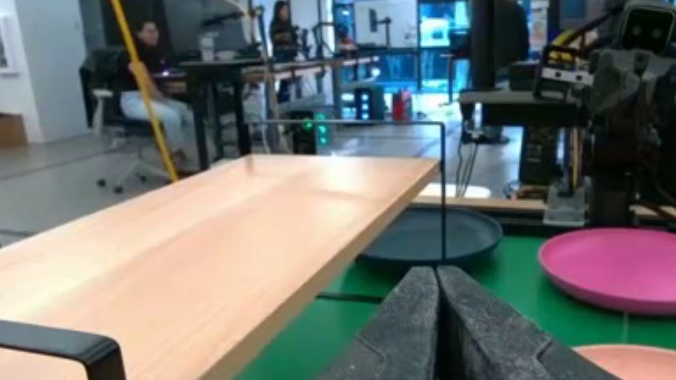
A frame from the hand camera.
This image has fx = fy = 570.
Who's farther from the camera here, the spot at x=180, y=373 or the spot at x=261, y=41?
the spot at x=261, y=41
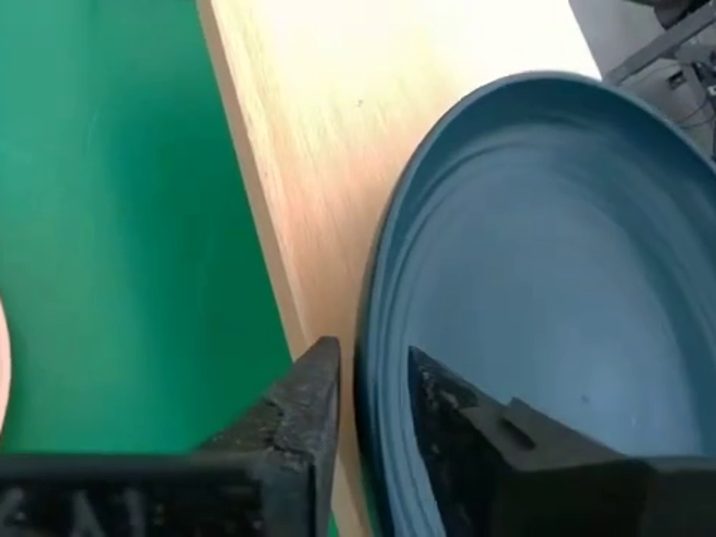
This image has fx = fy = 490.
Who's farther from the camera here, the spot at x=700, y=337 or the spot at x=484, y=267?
the spot at x=700, y=337
